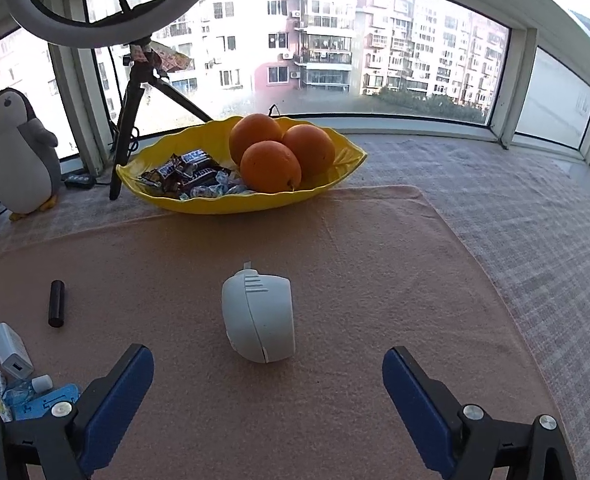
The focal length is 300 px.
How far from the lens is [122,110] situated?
0.353 m

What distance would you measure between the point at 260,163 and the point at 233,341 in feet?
0.662

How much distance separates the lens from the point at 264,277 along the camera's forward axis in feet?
0.694

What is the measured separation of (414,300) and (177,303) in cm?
21.8

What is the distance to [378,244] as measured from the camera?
31.6 centimetres

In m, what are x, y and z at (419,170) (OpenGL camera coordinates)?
(0.203, 0.114, -0.451)

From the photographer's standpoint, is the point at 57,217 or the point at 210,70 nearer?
the point at 57,217

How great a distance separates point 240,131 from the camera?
37.3 cm

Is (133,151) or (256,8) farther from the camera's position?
(133,151)

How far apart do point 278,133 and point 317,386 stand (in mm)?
308

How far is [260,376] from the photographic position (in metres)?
0.205

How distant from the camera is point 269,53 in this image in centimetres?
43.0

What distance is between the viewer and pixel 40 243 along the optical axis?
0.296 meters

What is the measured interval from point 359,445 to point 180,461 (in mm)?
124

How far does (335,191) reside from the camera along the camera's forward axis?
0.383m

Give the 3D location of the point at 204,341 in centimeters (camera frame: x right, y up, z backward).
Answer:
(-7.2, -8.2, -22.4)

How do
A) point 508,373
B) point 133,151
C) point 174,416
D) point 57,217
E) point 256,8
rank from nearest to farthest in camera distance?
point 174,416, point 508,373, point 57,217, point 256,8, point 133,151

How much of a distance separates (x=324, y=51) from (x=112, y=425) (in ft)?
1.812

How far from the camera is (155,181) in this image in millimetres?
337

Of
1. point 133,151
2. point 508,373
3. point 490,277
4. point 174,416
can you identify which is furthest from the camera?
point 133,151

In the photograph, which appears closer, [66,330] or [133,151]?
[66,330]

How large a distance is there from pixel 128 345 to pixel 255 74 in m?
0.444

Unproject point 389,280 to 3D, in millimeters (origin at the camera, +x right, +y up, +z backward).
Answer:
(92, -38, -279)
